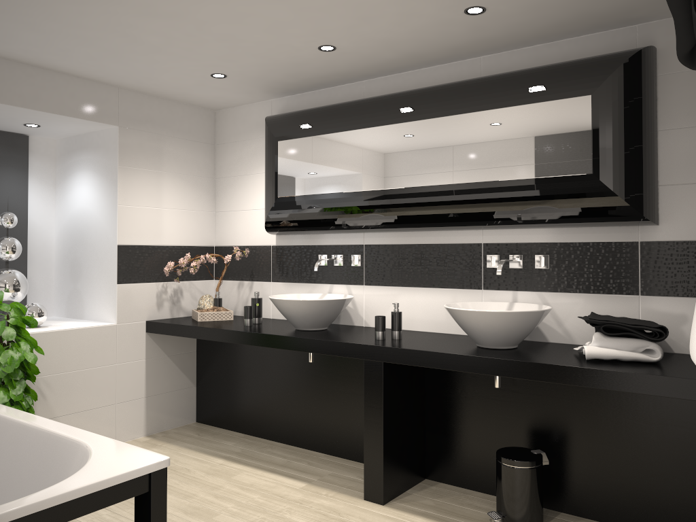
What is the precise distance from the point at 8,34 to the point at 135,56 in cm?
67

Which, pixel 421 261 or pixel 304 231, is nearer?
pixel 421 261

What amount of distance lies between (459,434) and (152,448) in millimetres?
2122

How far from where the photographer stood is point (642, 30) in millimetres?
3105

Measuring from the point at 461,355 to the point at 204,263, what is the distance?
2621 mm

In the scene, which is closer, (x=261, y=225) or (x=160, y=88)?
(x=160, y=88)

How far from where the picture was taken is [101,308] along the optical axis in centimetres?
436

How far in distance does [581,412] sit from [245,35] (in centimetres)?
266

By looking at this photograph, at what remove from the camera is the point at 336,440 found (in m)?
3.98

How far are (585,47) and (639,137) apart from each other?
2.13 ft

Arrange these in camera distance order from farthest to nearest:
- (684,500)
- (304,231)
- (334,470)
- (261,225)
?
(261,225), (304,231), (334,470), (684,500)

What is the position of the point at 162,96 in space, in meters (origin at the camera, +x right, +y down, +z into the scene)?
(-1.40, -1.09, 4.54)

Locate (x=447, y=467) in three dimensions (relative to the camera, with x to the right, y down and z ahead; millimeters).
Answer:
(579, 1316, 3506)

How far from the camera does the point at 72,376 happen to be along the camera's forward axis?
397 cm

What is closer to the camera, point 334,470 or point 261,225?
point 334,470

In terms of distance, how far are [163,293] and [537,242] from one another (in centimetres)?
276

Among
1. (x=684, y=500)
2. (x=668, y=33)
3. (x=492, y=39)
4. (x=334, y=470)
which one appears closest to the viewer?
(x=684, y=500)

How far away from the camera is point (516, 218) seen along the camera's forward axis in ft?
10.8

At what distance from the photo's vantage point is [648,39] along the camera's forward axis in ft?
10.1

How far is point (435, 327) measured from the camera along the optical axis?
3.77 meters

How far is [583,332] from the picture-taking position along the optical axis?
325 cm

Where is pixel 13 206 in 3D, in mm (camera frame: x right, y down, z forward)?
(-2488, -260, 4478)

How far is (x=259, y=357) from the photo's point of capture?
4.41m
